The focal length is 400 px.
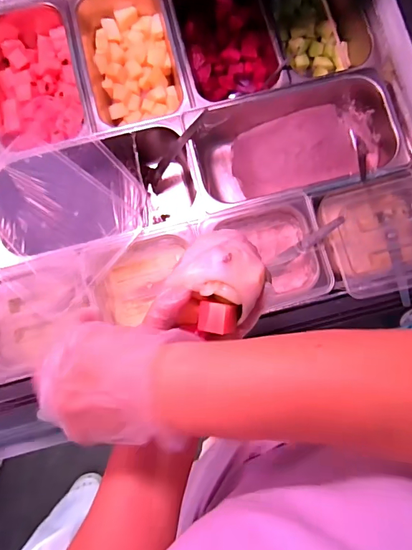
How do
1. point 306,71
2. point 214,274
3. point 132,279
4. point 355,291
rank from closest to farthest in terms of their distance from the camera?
1. point 214,274
2. point 355,291
3. point 132,279
4. point 306,71

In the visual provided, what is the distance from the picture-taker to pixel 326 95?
0.62 m

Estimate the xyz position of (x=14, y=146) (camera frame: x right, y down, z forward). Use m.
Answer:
(-0.304, -0.206, 0.635)

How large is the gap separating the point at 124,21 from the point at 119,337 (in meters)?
0.64

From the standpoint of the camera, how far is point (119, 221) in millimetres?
602

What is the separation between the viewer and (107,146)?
61.3 cm

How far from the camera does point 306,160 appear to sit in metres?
0.64

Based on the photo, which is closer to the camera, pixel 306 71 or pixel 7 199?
pixel 7 199

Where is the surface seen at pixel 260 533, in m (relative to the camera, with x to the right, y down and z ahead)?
(0.034, 0.158, 0.255)

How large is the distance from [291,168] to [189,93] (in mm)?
205

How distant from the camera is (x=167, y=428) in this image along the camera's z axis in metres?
0.27

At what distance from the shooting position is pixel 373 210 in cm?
64.2

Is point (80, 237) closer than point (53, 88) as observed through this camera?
Yes

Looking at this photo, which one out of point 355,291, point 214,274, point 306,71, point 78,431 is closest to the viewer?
point 78,431

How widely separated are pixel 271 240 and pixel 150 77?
14.40 inches

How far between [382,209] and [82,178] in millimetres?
482

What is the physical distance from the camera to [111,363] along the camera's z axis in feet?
0.92

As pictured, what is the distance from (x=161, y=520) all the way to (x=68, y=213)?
43.5cm

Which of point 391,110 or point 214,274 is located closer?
point 214,274

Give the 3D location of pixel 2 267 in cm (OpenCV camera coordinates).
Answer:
(-30.1, -1.3, 60.7)

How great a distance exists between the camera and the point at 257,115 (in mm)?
673

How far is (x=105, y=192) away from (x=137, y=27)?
330 millimetres

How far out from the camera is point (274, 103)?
0.66 meters
